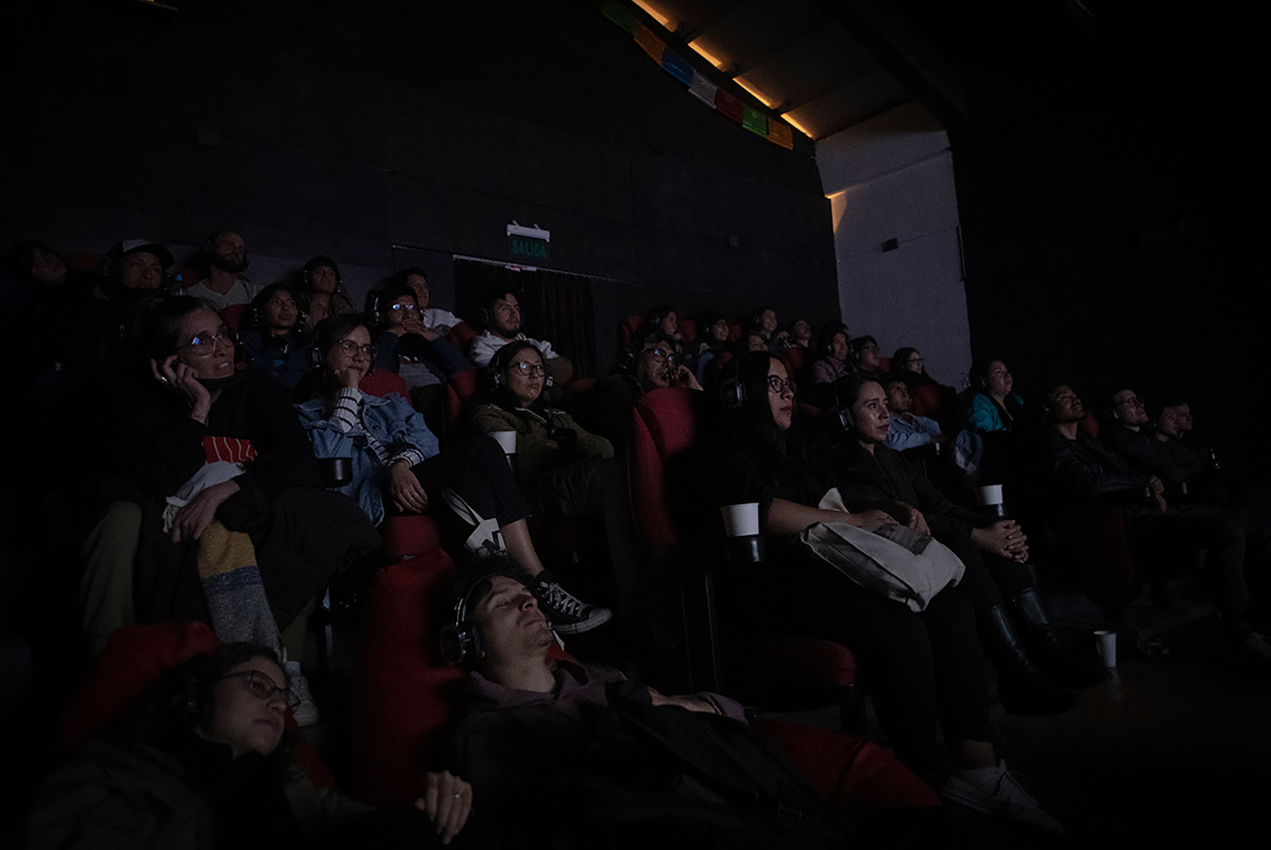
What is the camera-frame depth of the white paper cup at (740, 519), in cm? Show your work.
Opposite edges: (722, 519), (759, 519)
True span across the line of sight ≈ 7.9 cm
Apparent span = 759 − 722 = 37 px
Focal length ≈ 750 px
Distance = focal length × true span ÷ apparent span = 750 × 7.9 ÷ 37 = 160.1 cm
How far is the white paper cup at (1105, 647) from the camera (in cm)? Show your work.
Opposite edges: (1107, 630), (1108, 669)
True span across the line of sight ≈ 13.3 cm
Apparent span = √((1108 − 1107)² + (669 − 630)²) = 39 px
Distance = focal length × true span ÷ apparent span = 750 × 13.3 ÷ 39 = 255.8 cm
